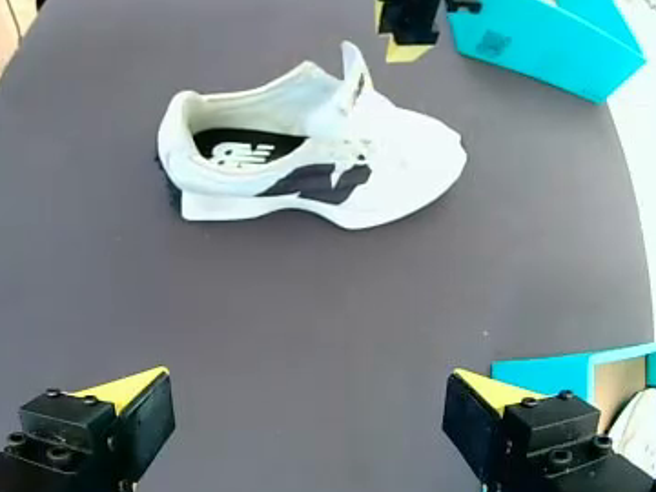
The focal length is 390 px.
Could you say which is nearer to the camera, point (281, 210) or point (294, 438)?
point (294, 438)

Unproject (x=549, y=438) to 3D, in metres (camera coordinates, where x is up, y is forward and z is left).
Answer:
(-0.041, 0.065, -0.048)

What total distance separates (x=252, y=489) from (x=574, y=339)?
1.286 ft

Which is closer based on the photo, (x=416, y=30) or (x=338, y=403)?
(x=416, y=30)

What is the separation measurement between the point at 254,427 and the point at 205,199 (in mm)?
207

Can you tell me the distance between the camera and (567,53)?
42.8cm

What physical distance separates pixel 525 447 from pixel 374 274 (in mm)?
299

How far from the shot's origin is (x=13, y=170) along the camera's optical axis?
12.69 inches

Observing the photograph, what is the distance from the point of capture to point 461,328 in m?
0.365

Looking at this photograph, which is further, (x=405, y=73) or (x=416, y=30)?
(x=405, y=73)

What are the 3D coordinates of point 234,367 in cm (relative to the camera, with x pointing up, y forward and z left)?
(-10.7, 31.9, 8.1)

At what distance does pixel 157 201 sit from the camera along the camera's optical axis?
0.346 m

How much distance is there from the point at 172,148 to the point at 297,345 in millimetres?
197

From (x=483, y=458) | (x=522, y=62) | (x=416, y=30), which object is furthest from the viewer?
(x=522, y=62)

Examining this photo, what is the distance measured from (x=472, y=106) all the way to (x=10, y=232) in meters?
0.570

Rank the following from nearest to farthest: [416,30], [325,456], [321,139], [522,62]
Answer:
1. [416,30]
2. [321,139]
3. [325,456]
4. [522,62]

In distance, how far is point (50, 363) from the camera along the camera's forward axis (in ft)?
0.930

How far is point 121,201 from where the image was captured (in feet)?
1.112

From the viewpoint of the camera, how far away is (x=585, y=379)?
227mm

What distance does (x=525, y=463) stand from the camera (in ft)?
0.210

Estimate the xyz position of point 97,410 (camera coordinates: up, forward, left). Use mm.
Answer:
(-38, 70, 52)

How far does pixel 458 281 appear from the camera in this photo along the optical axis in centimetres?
37.8

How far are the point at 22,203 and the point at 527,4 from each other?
638 mm
